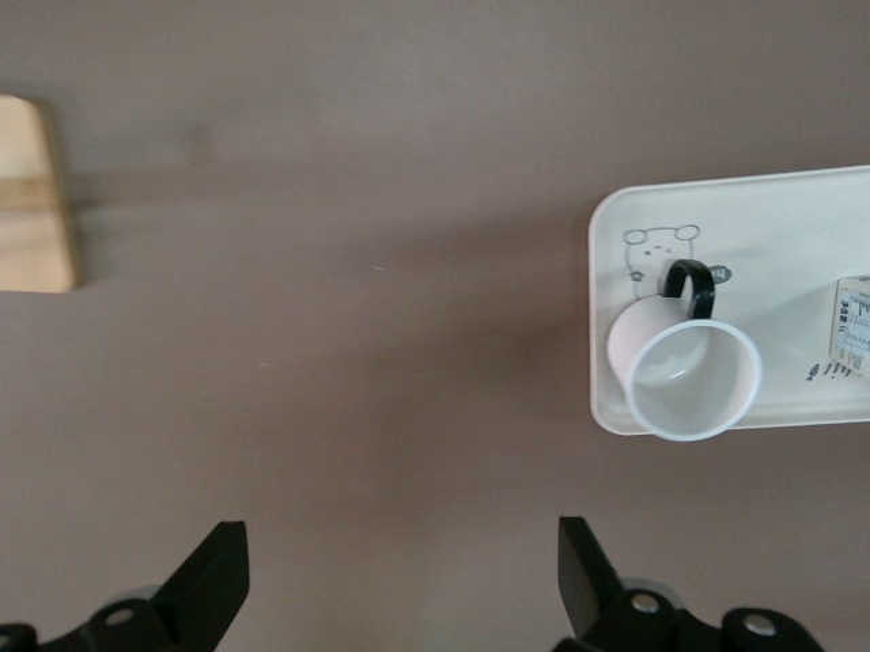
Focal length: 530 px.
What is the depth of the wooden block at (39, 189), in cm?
44.6
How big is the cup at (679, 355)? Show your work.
Real size: about 11.8 cm
Opposite edges: (644, 298), (724, 429)
Size in the image = sqrt((724 - 644)^2 + (429 - 298)^2) = 153 px
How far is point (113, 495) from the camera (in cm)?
54.8
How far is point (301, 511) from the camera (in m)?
0.539
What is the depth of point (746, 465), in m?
0.491
